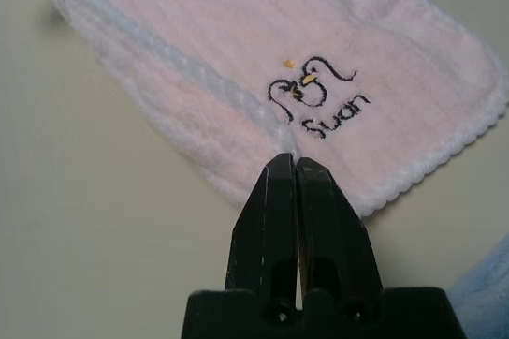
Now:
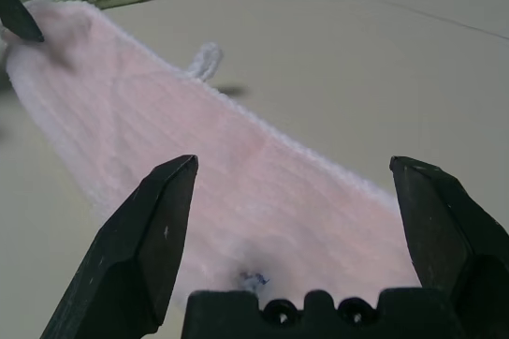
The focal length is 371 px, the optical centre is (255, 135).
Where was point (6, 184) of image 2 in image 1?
[21, 4]
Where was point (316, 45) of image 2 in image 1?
out of view
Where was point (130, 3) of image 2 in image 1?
out of view
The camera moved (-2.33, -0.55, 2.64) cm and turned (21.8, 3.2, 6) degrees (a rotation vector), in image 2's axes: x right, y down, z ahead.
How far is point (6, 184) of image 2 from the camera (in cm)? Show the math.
Same point in image 1: (21, 4)
Lens distortion: too large to triangulate
Depth ≈ 23.2 cm
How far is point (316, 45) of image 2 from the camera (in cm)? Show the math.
Same point in image 1: out of view, so can't triangulate
Depth ≈ 35.7 cm
